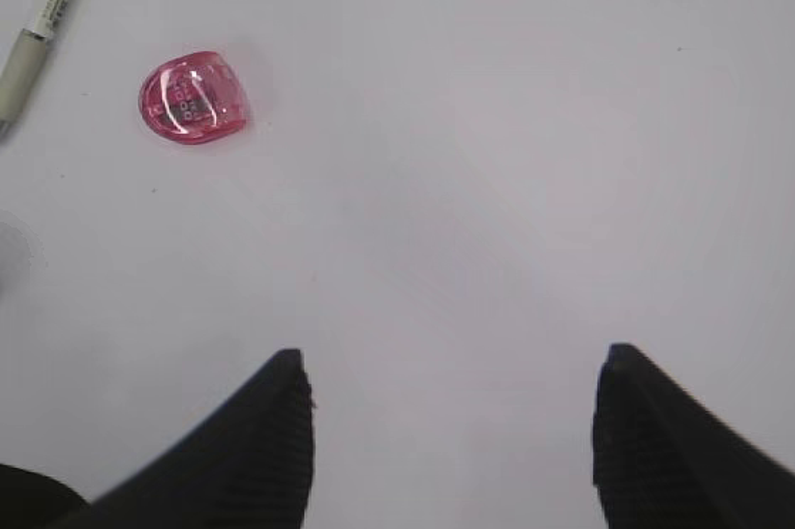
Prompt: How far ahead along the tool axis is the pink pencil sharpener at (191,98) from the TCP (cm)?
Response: 20.2 cm

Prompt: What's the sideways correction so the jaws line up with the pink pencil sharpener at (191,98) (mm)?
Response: left 109 mm

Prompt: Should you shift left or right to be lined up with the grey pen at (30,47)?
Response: left

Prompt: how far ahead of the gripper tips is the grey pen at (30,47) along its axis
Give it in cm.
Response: 20.9 cm

